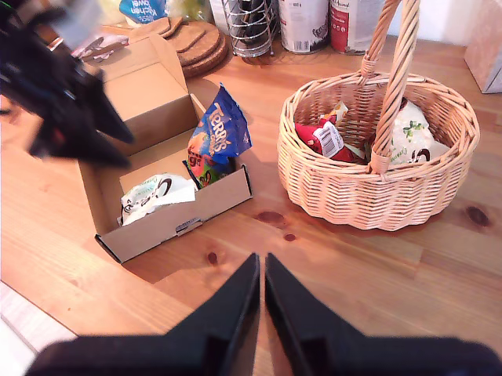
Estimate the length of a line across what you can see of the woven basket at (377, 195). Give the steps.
Physical span: about 20.5 cm
Edges: (333, 77), (453, 198)
Span in the image = sqrt((453 - 333)^2 + (198 - 77)^2) = 170 px
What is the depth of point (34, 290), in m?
0.456
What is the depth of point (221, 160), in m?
0.469
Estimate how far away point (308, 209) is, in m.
0.436
